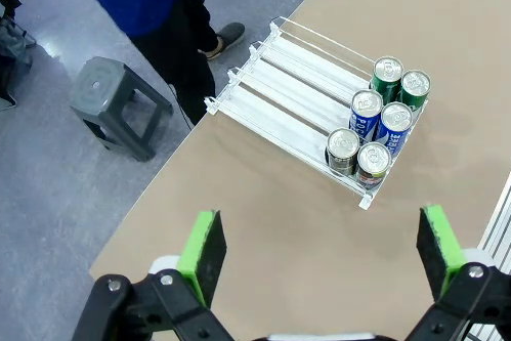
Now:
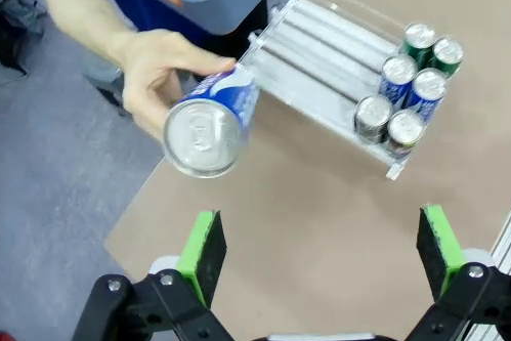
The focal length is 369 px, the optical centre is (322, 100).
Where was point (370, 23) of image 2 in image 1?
[342, 59]
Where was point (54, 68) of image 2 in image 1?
[42, 99]
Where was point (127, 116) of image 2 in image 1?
[113, 149]
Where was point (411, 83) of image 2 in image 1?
[379, 116]
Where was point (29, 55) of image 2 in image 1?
[17, 85]
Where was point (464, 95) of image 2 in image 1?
[434, 126]
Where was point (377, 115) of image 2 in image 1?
[346, 147]
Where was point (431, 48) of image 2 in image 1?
[399, 82]
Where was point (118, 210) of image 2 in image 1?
[104, 241]
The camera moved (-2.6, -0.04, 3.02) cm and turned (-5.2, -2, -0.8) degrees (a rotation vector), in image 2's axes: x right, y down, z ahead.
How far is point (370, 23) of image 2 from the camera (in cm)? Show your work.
Same point in image 1: (342, 59)
Lens distortion: small
Without the rotation = (342, 59) rotated by (5.2, 2, 0.8) degrees = (356, 25)
Parallax in x = 356 - 370 = -14 px
Pixels from centre = 356 - 322 = 34 px
Depth = (focal length * move right - pixels from centre * move ahead) / parallax = (369 * (-2.6) - 34 * 3.02) / (-14) = (-959.4 - 102.68) / (-14) = -1062.08 / (-14) = 75.9 cm
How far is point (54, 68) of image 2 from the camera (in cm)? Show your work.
Same point in image 1: (42, 99)
Lens distortion: too large to triangulate
Estimated depth: about 179.5 cm
